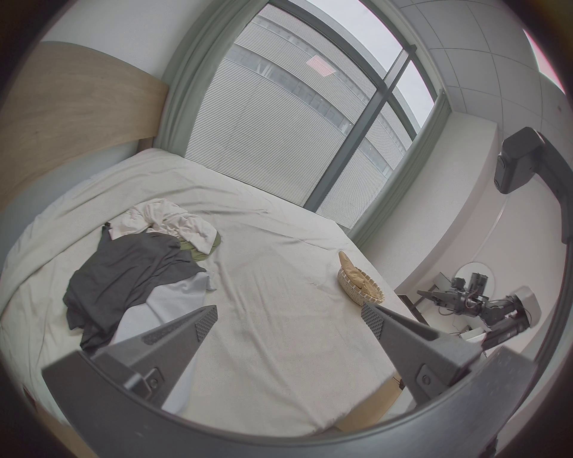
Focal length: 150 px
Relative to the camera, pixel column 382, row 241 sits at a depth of 2.0 m.
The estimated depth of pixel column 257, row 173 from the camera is 1.4 m.
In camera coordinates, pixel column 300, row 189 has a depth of 1.6 m.
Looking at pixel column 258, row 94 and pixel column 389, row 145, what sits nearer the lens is pixel column 258, row 94.
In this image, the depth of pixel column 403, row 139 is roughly 1.5 m.
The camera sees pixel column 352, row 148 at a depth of 1.4 m.
